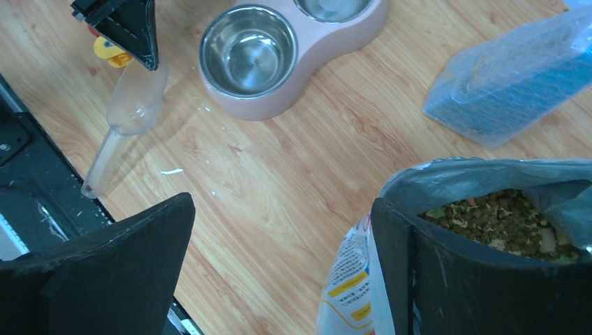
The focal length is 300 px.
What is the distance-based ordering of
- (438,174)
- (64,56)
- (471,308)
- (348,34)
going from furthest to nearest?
(64,56) > (348,34) > (438,174) > (471,308)

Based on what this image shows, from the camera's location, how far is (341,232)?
420 mm

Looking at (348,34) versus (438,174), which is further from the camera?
(348,34)

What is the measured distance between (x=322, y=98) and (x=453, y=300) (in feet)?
1.29

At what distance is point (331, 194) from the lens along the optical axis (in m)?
0.43

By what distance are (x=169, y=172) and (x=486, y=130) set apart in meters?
0.43

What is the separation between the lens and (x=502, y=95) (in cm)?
30.6

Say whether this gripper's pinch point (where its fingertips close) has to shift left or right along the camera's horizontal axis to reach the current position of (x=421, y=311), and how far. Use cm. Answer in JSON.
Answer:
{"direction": "right", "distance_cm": 4.5}

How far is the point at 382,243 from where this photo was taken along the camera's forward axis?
12.6cm

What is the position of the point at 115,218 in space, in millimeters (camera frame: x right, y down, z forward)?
(-263, 78, 441)

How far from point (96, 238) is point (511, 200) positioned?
0.32m

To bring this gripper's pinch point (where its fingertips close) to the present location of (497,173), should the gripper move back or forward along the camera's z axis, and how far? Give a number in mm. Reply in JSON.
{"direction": "forward", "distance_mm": 34}

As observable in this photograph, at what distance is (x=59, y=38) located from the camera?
478 mm

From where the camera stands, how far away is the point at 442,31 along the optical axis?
1.447 ft

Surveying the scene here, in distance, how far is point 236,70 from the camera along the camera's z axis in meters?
0.44

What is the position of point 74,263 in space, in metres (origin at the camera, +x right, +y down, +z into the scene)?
(-0.051, 0.023, 0.069)

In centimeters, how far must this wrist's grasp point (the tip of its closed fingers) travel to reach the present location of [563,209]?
19.9

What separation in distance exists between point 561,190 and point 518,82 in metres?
0.13

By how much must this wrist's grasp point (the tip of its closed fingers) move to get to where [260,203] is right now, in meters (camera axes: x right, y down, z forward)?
(-0.040, 0.036, 0.282)

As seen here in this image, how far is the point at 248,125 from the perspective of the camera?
44.4 centimetres

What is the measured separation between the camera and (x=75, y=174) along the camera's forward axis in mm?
454

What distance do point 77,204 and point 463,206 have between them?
0.51m

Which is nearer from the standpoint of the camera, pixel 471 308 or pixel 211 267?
pixel 471 308

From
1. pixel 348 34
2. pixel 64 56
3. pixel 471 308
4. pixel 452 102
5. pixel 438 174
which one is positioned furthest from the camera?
pixel 64 56

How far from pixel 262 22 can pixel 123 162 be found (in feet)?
0.95

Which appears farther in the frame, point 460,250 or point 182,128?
point 182,128

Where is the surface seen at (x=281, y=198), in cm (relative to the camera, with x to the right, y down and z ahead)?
(-1.6, 4.7, 43.0)
